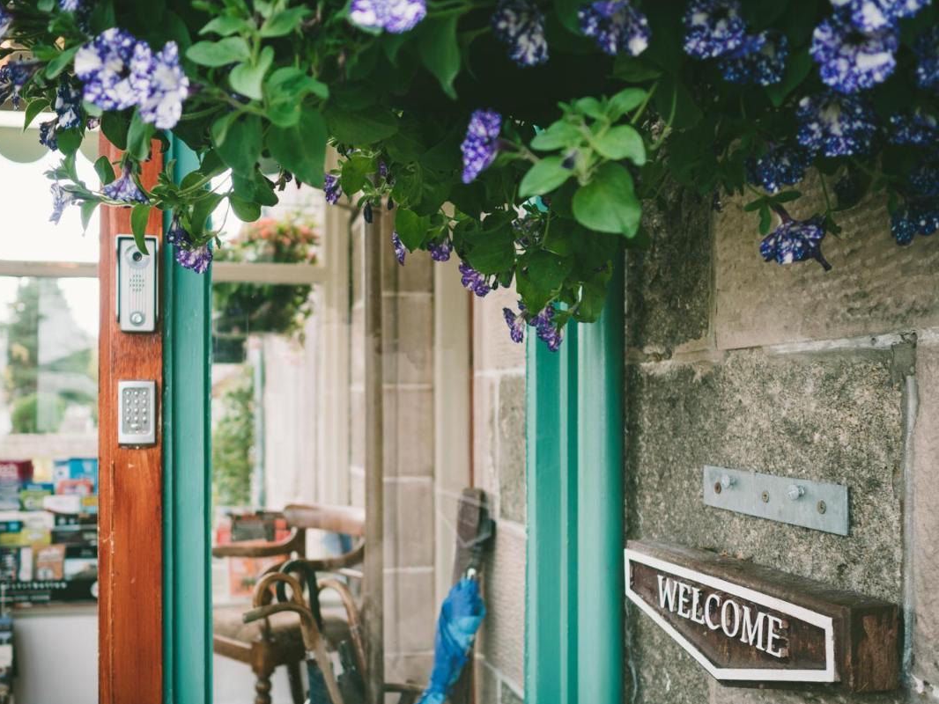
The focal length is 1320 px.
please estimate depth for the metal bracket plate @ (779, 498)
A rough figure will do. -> 1.6 metres
